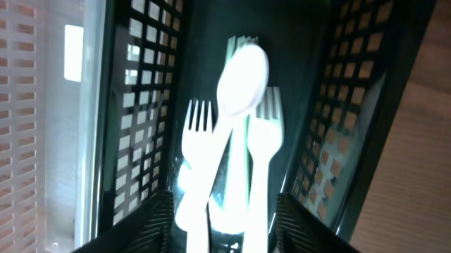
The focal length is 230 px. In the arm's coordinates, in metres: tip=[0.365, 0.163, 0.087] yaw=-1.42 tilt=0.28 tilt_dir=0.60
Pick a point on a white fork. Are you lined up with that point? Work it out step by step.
White fork: at (196, 138)
Where the gripper would land: (237, 151)
Gap right in the image ≈ -0.032 m
Gap up in the image ≈ 0.012 m
Image right, in the arm's axes = (cos(yaw), sin(yaw)) = (cos(-1.42), sin(-1.42)) = (0.150, -0.989)
Image up, in the arm's axes = (-sin(yaw), cos(yaw)) = (0.989, 0.150)
Move = gap right × image right + gap up × image up = -0.032 × (0.150, -0.989) + 0.012 × (0.989, 0.150) = (0.007, 0.033) m
Target = tip + move = (0.365, 0.163) + (0.007, 0.033) = (0.372, 0.196) m
Distance to move = √(0.007² + 0.033²) = 0.034 m
Lined up (within 0.02 m)? 0.034 ≥ 0.02, so no
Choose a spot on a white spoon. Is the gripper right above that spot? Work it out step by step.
White spoon: at (243, 80)
Where the gripper would land: (237, 151)
Gap right in the image ≈ 0.004 m
Gap up in the image ≈ 0.054 m
Image right, in the arm's axes = (cos(yaw), sin(yaw)) = (cos(-1.42), sin(-1.42)) = (0.150, -0.989)
Image up, in the arm's axes = (-sin(yaw), cos(yaw)) = (0.989, 0.150)
Move = gap right × image right + gap up × image up = 0.004 × (0.150, -0.989) + 0.054 × (0.989, 0.150) = (0.054, 0.004) m
Target = tip + move = (0.365, 0.163) + (0.054, 0.004) = (0.419, 0.167) m
Distance to move = √(0.054² + 0.004²) = 0.054 m
Lined up (within 0.02 m)? 0.054 ≥ 0.02, so no
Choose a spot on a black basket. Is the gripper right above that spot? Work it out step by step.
Black basket: at (340, 45)
Where the gripper would land: (237, 151)
Gap right in the image ≈ 0.063 m
Gap up in the image ≈ 0.075 m
Image right, in the arm's axes = (cos(yaw), sin(yaw)) = (cos(-1.42), sin(-1.42)) = (0.150, -0.989)
Image up, in the arm's axes = (-sin(yaw), cos(yaw)) = (0.989, 0.150)
Move = gap right × image right + gap up × image up = 0.063 × (0.150, -0.989) + 0.075 × (0.989, 0.150) = (0.084, -0.051) m
Target = tip + move = (0.365, 0.163) + (0.084, -0.051) = (0.449, 0.112) m
Distance to move = √(0.084² + (-0.051)²) = 0.098 m
Lined up (within 0.02 m)? 0.098 ≥ 0.02, so no
